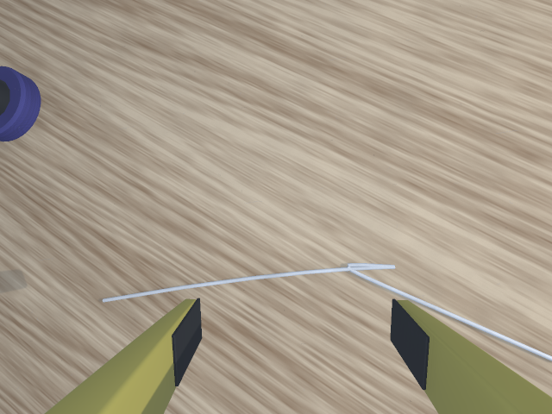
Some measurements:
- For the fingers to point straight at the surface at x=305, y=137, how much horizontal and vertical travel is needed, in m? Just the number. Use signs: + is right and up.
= 0.019, 0.095
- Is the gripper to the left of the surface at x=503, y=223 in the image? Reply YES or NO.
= YES
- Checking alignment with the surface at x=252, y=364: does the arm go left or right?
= left
